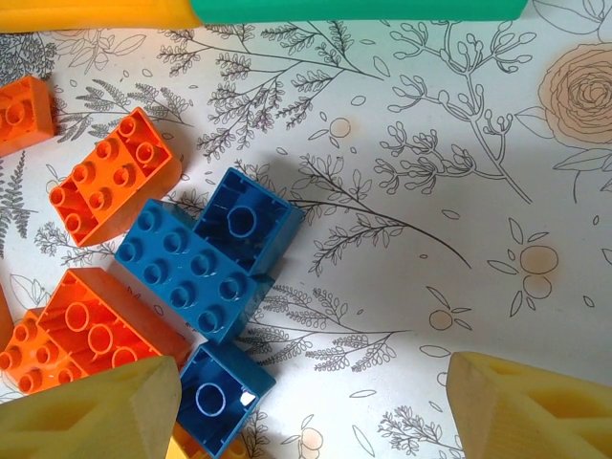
Looking from the camera, should the label 'the blue brick at pixel (247, 222) is on the left of the orange brick at pixel (130, 169)' be rejected?
Answer:
yes
Printed on a clear overhead transparency and flipped over, which side of the blue brick at pixel (247, 222) would the orange brick at pixel (130, 169) show up on, right or left?
Answer:
right
